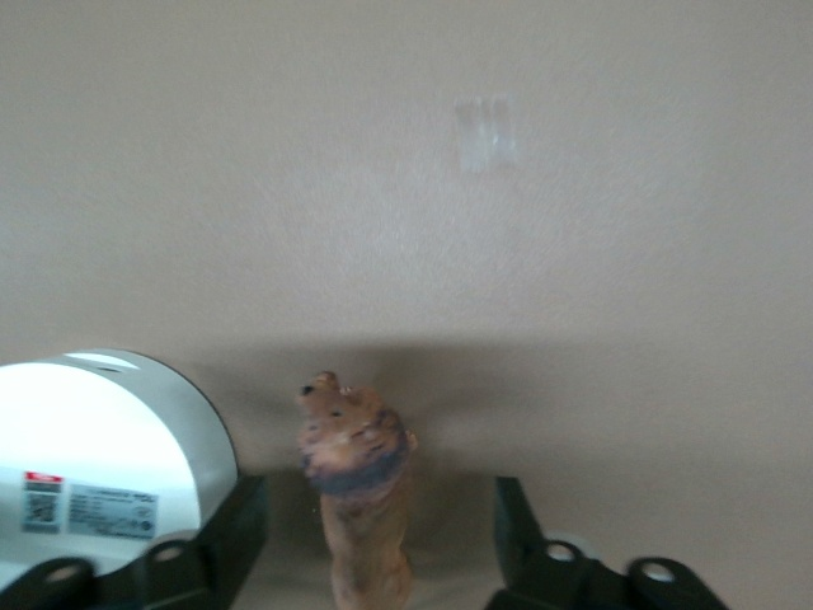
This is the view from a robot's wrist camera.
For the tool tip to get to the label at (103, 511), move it 4.3 inches left, 0.7 inches down and 0.9 inches forward.
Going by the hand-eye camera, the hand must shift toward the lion up.
